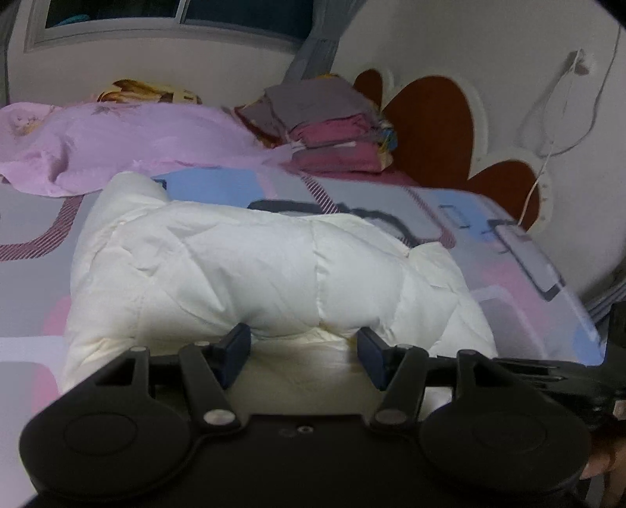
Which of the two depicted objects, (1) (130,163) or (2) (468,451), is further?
(1) (130,163)

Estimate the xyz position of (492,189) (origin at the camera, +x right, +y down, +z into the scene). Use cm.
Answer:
(74.7, -29.9, 95.5)

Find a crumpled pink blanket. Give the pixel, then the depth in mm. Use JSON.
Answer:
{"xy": [117, 144], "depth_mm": 394}

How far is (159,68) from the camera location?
1.13 meters

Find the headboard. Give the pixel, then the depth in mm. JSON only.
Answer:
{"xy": [430, 117], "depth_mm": 1156}

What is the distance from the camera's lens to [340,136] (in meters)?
1.12

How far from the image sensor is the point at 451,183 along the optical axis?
1.11m

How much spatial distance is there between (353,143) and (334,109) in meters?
0.20

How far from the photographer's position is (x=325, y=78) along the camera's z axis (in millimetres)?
1331

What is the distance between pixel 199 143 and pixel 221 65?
1182mm

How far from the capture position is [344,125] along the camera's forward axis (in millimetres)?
1130

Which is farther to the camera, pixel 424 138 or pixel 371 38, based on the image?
pixel 371 38

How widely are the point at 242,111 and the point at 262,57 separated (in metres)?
0.38

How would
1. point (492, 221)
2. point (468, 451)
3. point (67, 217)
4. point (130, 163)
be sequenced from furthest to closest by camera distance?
point (492, 221) → point (130, 163) → point (67, 217) → point (468, 451)

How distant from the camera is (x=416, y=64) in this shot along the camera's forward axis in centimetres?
119.8

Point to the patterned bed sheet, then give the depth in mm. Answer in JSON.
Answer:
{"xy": [469, 218], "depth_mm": 555}

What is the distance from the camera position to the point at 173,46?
3.555ft

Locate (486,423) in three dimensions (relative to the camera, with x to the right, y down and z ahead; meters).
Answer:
(0.042, 0.036, 0.050)

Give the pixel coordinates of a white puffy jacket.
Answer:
[274,265]

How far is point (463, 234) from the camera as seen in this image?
484mm

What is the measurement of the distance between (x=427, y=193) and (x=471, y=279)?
25.2 centimetres
